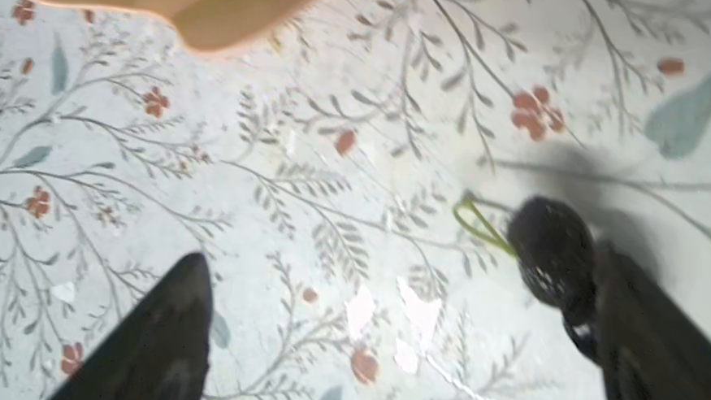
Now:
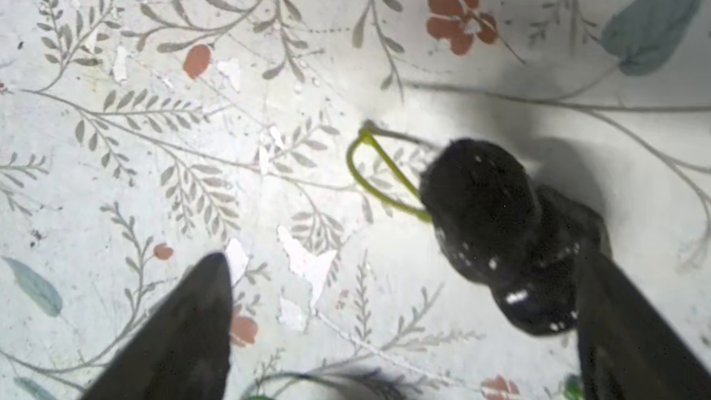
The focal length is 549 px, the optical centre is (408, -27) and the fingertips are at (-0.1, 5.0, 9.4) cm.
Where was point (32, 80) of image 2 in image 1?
[229, 154]
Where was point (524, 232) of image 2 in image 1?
[584, 265]
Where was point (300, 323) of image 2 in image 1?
[412, 364]
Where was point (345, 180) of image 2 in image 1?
[450, 239]
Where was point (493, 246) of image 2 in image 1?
[560, 273]
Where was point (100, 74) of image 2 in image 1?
[276, 150]
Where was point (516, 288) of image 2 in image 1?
[581, 319]
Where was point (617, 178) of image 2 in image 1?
[666, 245]
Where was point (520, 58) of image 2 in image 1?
[582, 144]
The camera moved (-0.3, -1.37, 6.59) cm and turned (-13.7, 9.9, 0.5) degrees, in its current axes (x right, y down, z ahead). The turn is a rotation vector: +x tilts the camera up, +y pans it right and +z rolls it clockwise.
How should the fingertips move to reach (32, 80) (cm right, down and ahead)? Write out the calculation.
Match in image 1: (229, 154)
Lens distortion: small
Corrected for the turn = (229, 154) rotated by (13.7, -9.9, -0.5) degrees = (130, 26)
Shift in x = 130 − 32 = 98 px
Pixels from centre = 130 − 408 = -278 px
Depth = (focal length × move right − pixels from centre × move ahead) / shift = (549 × (-0.3) − (-278) × 6.59) / 98 = (-164.7 − (-1832.02)) / 98 = 1667.32 / 98 = 17.0 cm
Right of the camera ≈ -11.7 cm
Down from the camera ≈ 3.1 cm
Offset = (right, down, depth) − fingertips = (-11.7, 3.1, 17.0) − (-0.1, 5.0, 9.4) = (-11.6, -1.9, 7.6) cm
If I closed now, would that point be between the fingertips? no
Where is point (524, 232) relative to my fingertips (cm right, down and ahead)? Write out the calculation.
Match in image 1: (584, 265)
Lens distortion: small
Corrected for the turn = (584, 265) rotated by (13.7, -9.9, -0.5) degrees = (475, 105)
Shift in y = 105 − 232 = -127 px
Pixels from centre = 105 − (-27) = 132 px
Depth = (focal length × move down − pixels from centre × move ahead) / shift = (549 × (-1.37) − 132 × 6.59) / (-127) = (-752.13 − 869.88) / (-127) = -1622.01 / (-127) = 12.8 cm
Right of the camera ≈ 2.7 cm
Down from the camera ≈ 5.7 cm
Offset = (right, down, depth) − fingertips = (2.7, 5.7, 12.8) − (-0.1, 5.0, 9.4) = (2.8, 0.7, 3.4) cm
If I closed now, would that point be between the fingertips? no
